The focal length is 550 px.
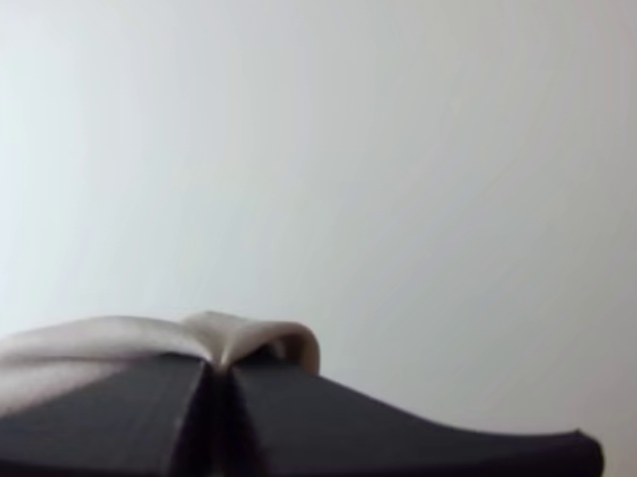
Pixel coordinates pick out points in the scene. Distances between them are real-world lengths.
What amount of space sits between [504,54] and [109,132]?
0.528 meters

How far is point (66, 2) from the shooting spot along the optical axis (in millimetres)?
700

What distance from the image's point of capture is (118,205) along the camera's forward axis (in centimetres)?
71.7

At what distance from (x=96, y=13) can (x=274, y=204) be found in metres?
0.383

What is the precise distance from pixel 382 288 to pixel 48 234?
492 millimetres

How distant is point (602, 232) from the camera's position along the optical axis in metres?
0.598

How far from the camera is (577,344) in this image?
62.1cm

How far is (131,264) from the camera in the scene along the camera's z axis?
2.372 feet

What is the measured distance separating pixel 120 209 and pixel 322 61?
0.339m

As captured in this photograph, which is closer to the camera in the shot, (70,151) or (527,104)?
(527,104)

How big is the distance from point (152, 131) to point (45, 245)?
0.252 meters

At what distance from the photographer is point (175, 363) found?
0.276ft

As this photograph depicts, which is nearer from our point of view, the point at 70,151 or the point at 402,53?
the point at 402,53

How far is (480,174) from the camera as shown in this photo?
0.621 metres

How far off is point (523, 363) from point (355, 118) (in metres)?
0.364

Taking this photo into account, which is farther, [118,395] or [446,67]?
[446,67]

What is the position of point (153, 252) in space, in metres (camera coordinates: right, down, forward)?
(-0.221, 0.019, 0.714)

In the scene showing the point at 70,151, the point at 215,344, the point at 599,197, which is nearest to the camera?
the point at 215,344

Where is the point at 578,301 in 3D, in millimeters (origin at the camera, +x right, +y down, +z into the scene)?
(321, 78, 614)

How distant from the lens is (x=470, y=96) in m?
0.610

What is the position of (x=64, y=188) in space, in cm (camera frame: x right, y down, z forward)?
(-36.7, -7.2, 73.2)

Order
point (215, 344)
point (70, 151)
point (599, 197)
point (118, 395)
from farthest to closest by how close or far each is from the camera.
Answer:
point (70, 151), point (599, 197), point (215, 344), point (118, 395)

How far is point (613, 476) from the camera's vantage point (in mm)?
629
